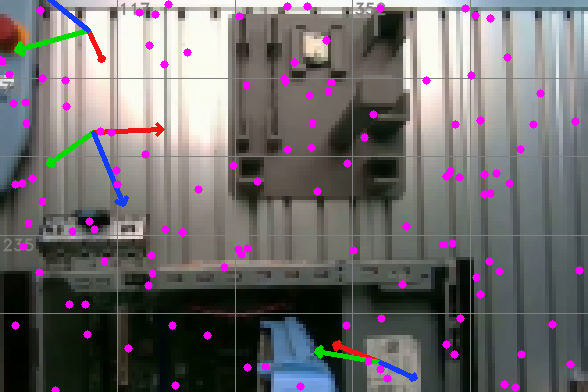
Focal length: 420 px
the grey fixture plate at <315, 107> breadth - 0.204 metres
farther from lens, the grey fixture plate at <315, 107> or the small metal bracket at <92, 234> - the grey fixture plate
